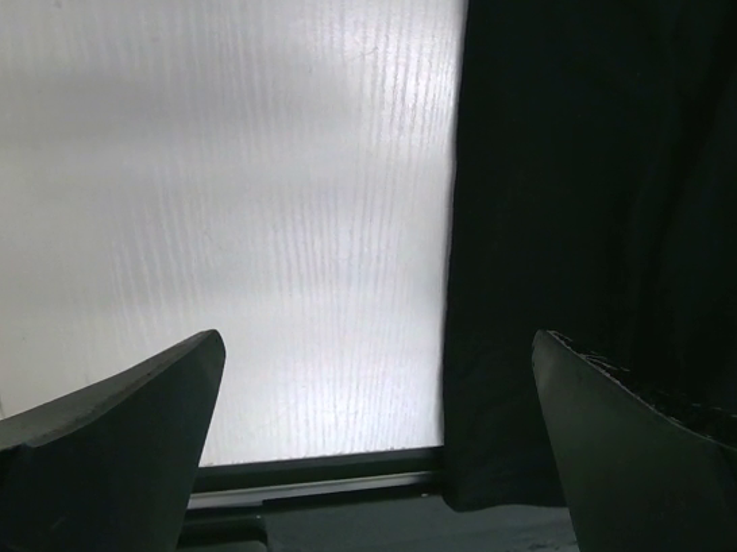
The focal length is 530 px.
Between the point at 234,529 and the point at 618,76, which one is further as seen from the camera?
the point at 234,529

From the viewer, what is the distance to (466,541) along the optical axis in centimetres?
35.7

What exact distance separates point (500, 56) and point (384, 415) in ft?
0.65

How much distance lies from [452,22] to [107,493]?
21.2 centimetres

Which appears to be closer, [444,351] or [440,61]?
[440,61]

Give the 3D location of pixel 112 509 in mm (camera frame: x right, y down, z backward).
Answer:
(-44, 40, -90)

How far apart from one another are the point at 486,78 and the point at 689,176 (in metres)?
0.12

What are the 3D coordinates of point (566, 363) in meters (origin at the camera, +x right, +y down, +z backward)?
(0.046, 0.021, -0.122)

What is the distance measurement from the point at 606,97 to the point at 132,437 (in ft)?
0.78

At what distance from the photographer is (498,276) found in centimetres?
27.2

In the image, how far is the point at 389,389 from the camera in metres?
0.30

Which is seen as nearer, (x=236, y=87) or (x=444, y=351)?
(x=236, y=87)

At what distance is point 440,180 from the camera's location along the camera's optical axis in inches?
9.88

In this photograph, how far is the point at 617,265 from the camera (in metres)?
0.28

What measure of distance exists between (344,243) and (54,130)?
13.0 centimetres

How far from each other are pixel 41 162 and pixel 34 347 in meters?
0.09

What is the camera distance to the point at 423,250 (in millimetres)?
265

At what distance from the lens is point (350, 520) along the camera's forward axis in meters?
0.33

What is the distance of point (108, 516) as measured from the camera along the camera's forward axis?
3.50 inches

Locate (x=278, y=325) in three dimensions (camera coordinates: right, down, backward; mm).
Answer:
(-45, 25, -269)

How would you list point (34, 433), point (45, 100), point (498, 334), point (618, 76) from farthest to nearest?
point (498, 334), point (618, 76), point (45, 100), point (34, 433)

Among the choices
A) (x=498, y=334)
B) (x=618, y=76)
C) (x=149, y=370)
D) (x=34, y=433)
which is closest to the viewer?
(x=34, y=433)

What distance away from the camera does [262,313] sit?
0.867ft
